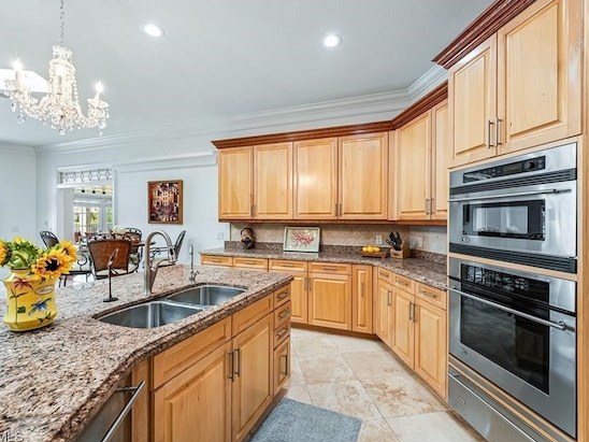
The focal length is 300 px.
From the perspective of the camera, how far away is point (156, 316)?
5.42ft

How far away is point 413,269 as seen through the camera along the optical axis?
2.72 metres

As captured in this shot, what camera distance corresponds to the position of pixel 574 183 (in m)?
1.29

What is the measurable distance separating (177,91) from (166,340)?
354cm

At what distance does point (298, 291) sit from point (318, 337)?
0.56 m

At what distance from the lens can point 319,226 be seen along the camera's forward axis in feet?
13.5

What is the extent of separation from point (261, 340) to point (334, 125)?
3128 mm

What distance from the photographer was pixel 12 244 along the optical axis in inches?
43.0

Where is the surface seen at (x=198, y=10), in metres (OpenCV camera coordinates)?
(-0.73, -1.60, 2.25)

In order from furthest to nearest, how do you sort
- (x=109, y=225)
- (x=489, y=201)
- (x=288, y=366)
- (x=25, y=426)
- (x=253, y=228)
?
(x=109, y=225) > (x=253, y=228) > (x=288, y=366) > (x=489, y=201) > (x=25, y=426)

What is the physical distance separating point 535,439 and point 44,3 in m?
4.08

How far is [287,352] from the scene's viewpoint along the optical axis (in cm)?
228

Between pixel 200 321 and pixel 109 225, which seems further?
pixel 109 225

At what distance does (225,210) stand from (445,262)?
2.89 meters

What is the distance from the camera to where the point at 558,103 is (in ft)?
4.47

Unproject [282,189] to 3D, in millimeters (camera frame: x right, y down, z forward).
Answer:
(-167, -418, 3959)

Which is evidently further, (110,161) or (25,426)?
(110,161)

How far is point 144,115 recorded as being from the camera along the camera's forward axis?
15.3ft

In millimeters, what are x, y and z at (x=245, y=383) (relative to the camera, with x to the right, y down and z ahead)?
(-275, 910, 1668)

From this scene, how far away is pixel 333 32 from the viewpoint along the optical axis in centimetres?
253

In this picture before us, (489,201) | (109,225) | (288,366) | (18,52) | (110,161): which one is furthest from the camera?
(109,225)

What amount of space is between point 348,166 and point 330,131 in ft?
1.62

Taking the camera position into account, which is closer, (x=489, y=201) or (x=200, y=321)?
(x=200, y=321)
